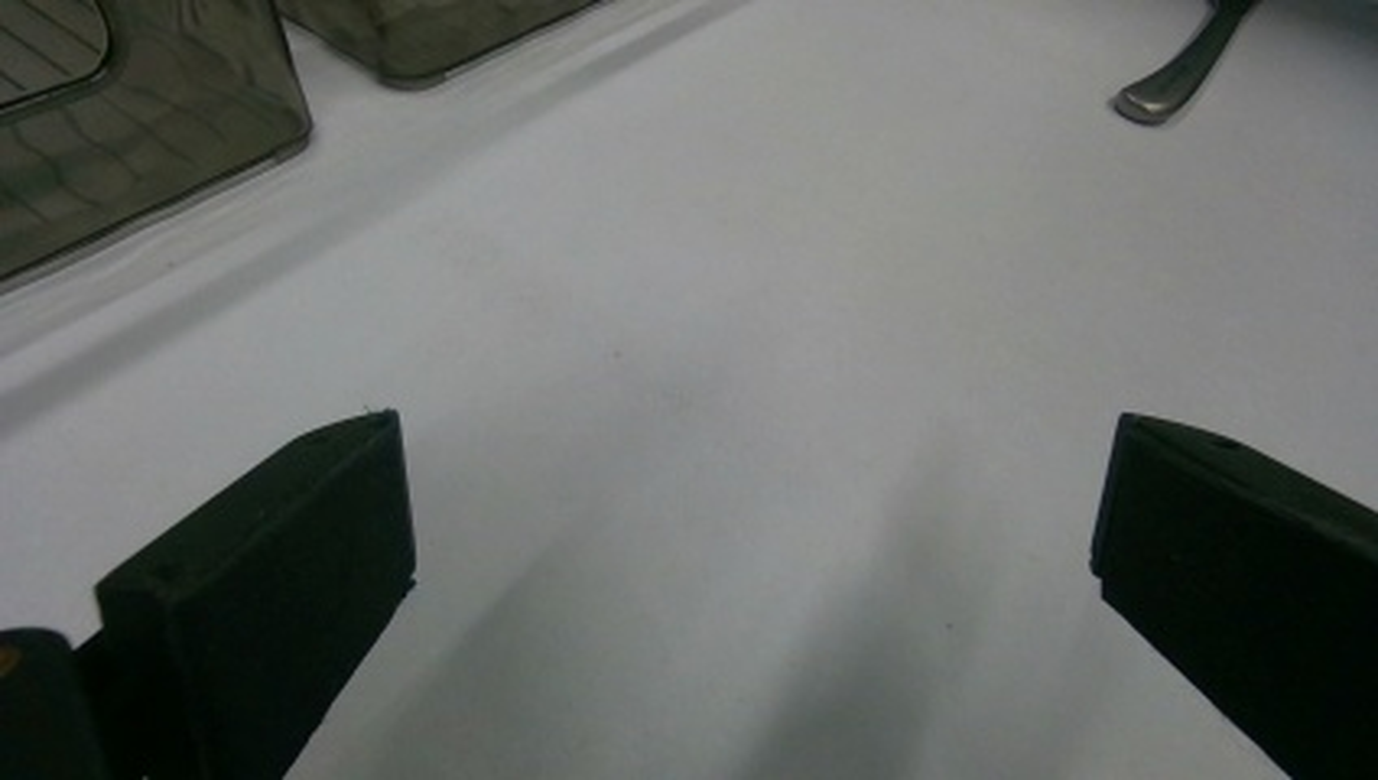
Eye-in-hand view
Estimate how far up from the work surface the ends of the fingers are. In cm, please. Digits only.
2.4

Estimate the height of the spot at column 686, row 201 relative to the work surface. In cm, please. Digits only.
0.0

